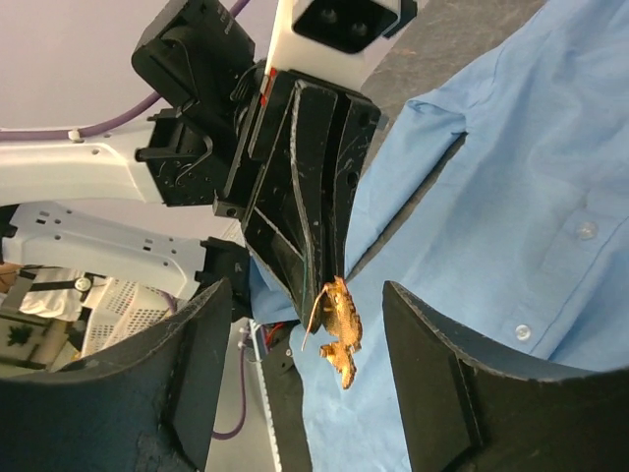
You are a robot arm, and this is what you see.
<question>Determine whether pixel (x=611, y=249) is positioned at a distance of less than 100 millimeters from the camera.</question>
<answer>No.</answer>
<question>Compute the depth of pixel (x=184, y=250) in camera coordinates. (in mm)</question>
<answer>457 millimeters from the camera.</answer>
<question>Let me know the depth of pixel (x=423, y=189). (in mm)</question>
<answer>Looks like 444 millimeters.</answer>
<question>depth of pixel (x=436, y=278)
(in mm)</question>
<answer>Close to 363 millimeters.</answer>
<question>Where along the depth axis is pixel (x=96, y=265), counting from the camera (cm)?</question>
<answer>Pixel (x=96, y=265) sits about 41.3 centimeters away.</answer>
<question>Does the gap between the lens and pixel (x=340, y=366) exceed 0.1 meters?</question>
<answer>Yes.</answer>
